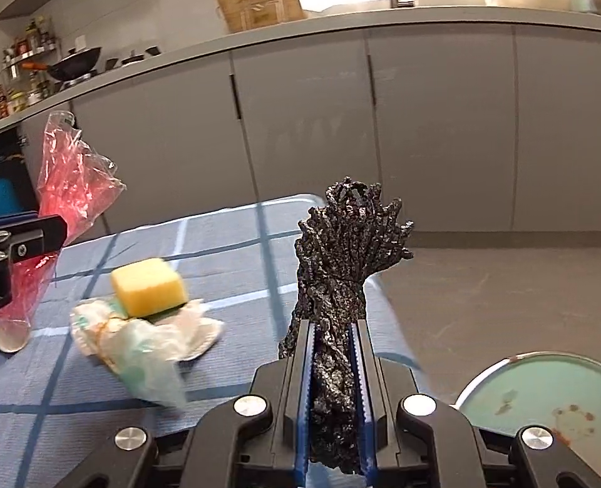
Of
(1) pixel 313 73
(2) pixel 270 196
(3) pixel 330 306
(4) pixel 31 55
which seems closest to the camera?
(3) pixel 330 306

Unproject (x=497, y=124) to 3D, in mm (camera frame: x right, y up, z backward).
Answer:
(561, 344, -971)

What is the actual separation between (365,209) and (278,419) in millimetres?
106

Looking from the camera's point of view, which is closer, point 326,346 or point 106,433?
point 326,346

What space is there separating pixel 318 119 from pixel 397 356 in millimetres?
984

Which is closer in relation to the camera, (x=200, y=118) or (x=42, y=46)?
(x=200, y=118)

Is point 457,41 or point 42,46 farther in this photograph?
point 42,46

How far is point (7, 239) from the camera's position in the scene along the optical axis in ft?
0.428

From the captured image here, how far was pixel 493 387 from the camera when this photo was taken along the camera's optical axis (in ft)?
1.078

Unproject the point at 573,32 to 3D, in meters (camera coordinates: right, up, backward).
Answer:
(0.749, 0.591, -0.754)

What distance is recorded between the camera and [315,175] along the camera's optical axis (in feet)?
4.022

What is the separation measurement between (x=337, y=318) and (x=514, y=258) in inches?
47.28

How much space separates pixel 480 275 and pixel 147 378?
42.70 inches

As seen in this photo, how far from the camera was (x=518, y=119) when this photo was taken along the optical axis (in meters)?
0.940

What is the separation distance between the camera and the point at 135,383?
8.70 inches

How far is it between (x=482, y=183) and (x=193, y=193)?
3.297ft

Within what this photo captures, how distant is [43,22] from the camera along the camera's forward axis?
1.742m

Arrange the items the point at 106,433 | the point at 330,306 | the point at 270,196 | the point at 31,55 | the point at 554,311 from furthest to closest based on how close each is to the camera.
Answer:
the point at 31,55
the point at 270,196
the point at 554,311
the point at 106,433
the point at 330,306

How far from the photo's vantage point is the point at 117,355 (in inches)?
8.47

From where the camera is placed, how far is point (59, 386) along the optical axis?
0.264m

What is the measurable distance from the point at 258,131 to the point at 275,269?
36.36 inches

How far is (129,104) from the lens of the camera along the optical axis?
129.0cm

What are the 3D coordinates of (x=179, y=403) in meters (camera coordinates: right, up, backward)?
(-0.080, -0.104, -0.229)
